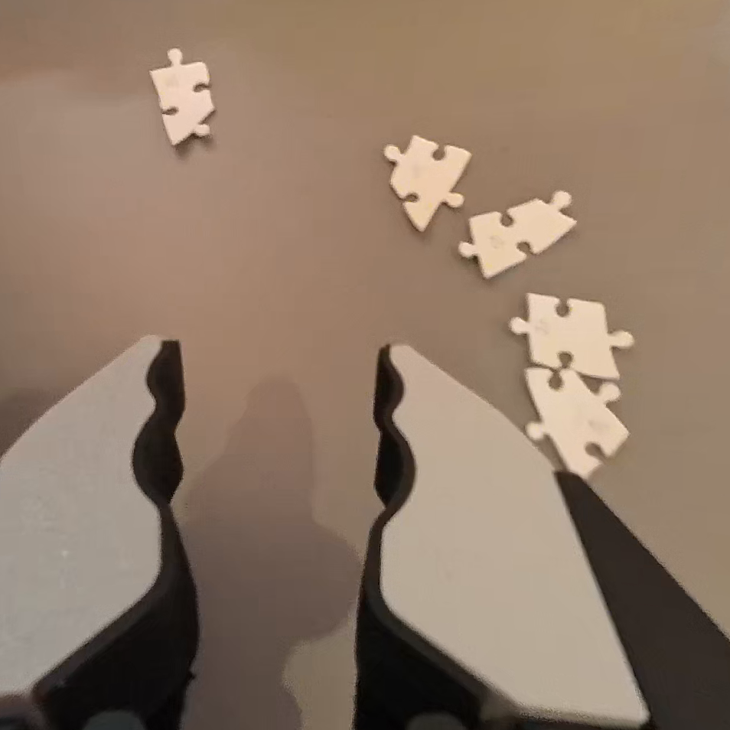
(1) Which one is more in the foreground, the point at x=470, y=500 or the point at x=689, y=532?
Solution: the point at x=470, y=500
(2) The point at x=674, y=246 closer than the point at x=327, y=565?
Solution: nope
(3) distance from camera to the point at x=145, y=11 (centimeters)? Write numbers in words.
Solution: twenty-seven centimetres
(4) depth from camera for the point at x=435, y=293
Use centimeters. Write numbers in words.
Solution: twenty-three centimetres
